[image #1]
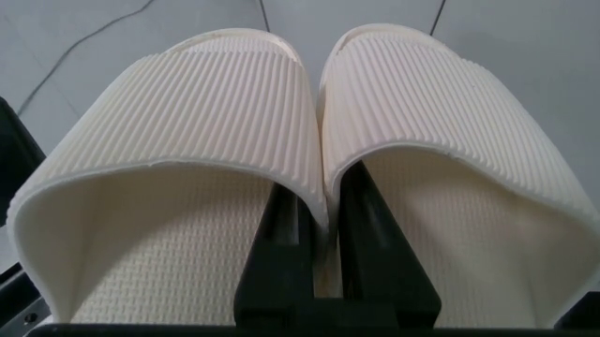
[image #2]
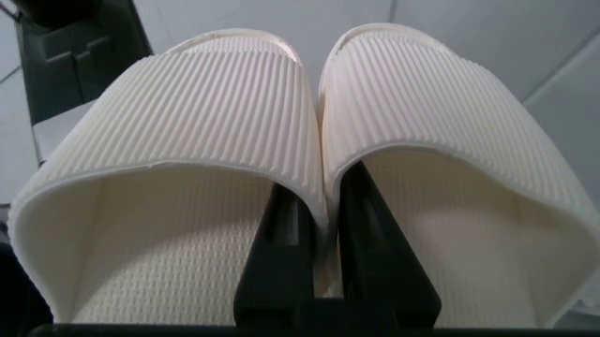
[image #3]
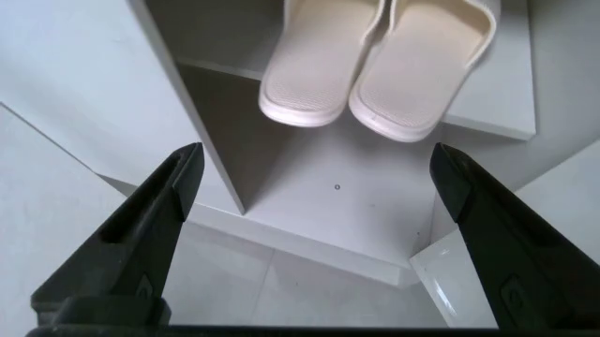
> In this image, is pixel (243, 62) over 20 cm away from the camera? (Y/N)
Y.
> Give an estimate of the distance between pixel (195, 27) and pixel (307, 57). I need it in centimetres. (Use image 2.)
Approx. 32.8 cm.
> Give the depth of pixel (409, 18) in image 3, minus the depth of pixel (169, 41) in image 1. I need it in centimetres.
-62.6 cm.
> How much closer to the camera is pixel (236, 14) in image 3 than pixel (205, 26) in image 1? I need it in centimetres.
58.3 cm.
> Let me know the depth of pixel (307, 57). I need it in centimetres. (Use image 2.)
Approx. 69.8 cm.
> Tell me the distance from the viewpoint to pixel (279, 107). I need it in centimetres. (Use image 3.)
Approx. 23.6 cm.
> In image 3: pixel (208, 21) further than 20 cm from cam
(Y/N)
Y.
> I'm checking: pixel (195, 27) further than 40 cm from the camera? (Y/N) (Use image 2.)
Y.
